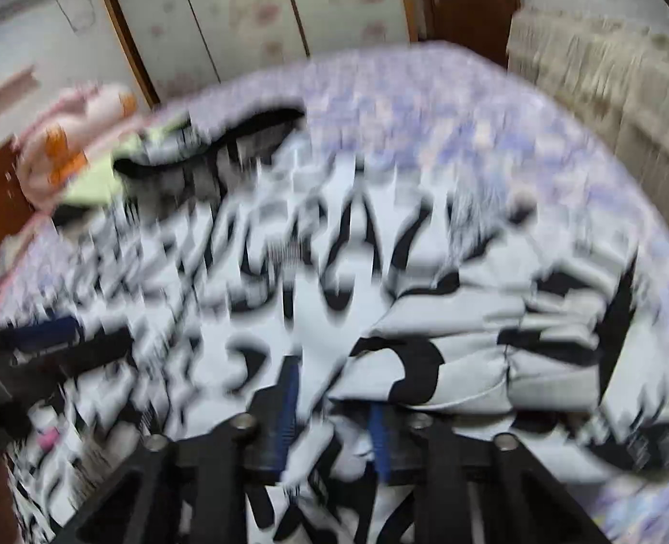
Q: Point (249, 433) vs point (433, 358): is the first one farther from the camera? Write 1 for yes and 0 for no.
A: 0
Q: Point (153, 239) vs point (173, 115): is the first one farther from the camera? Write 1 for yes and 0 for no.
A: 0
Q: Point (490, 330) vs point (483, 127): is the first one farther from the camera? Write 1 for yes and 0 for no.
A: 0
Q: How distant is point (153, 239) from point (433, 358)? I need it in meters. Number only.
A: 0.385
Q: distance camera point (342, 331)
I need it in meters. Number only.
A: 0.201
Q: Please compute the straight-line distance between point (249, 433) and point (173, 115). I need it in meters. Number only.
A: 1.448
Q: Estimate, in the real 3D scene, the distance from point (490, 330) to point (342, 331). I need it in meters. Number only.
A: 0.111
